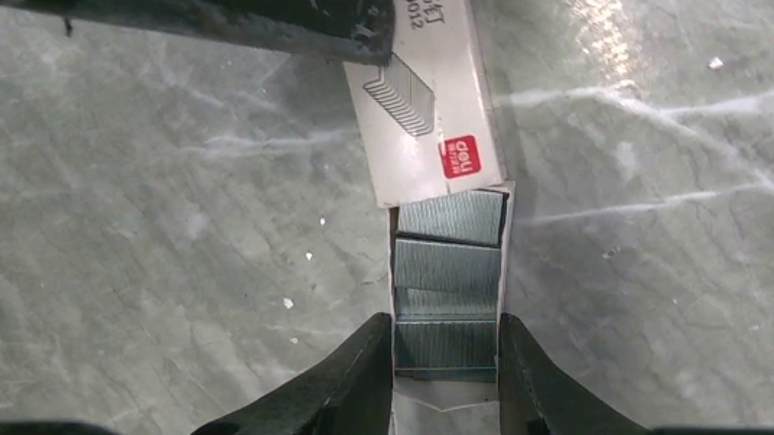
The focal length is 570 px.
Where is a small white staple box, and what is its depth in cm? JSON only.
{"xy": [426, 88], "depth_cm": 13.2}
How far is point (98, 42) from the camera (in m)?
0.155
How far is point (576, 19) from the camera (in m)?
0.134
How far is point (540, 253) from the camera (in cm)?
14.7
